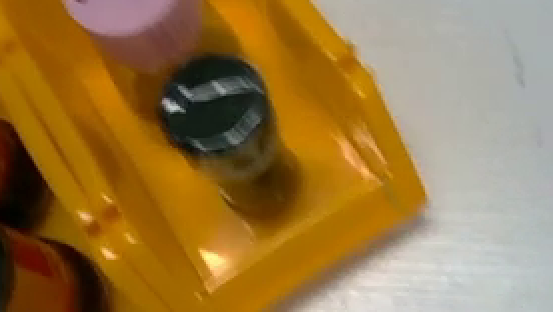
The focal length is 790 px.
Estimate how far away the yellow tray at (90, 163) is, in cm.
31.6
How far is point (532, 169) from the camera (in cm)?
37.8
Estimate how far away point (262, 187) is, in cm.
33.4
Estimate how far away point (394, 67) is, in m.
0.393
